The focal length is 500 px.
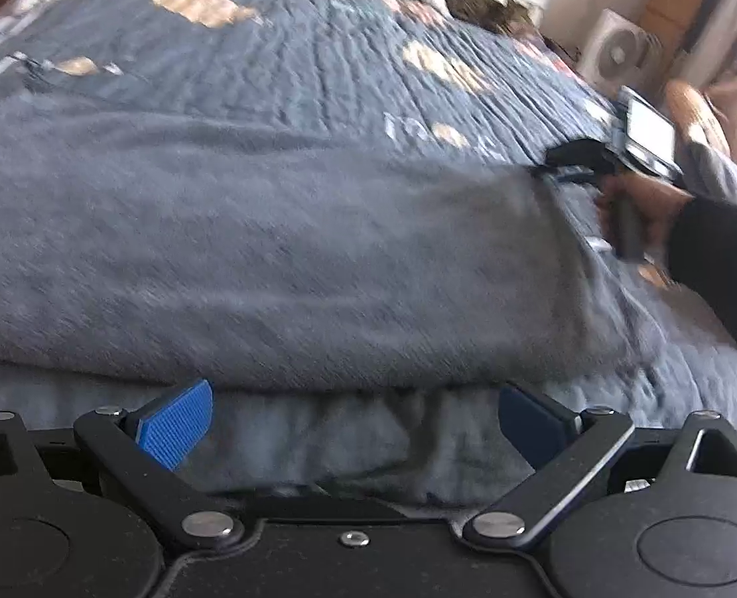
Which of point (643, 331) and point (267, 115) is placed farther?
point (267, 115)

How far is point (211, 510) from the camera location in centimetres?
6.5

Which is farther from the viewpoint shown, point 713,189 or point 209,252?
point 713,189

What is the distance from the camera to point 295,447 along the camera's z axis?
0.295m

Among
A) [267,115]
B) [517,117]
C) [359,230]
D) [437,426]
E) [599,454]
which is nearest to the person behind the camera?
[599,454]

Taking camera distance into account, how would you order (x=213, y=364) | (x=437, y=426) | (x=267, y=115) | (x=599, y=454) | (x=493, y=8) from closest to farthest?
(x=599, y=454) → (x=213, y=364) → (x=437, y=426) → (x=267, y=115) → (x=493, y=8)

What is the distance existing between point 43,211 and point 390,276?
0.270m

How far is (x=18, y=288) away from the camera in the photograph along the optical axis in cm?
25.9

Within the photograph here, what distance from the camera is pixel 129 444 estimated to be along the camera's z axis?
8.2cm

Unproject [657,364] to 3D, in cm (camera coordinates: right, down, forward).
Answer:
(31.0, 7.6, 46.9)

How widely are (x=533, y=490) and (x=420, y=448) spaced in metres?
0.261

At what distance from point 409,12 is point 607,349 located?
1.280m

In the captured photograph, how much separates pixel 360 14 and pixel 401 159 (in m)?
0.800

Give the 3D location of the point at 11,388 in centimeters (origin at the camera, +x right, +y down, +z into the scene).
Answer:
(-21.5, 5.9, 24.1)

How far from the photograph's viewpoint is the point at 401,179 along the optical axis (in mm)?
502

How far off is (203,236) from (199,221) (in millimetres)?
17

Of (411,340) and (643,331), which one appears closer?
(411,340)

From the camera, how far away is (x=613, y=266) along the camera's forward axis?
23.04 inches

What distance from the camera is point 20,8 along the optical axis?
24.36 inches

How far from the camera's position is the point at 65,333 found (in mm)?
255

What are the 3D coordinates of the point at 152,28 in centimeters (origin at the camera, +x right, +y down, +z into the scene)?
(-35.8, -44.4, 67.9)

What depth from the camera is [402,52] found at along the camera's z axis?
0.981 m

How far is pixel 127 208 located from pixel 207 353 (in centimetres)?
14.3
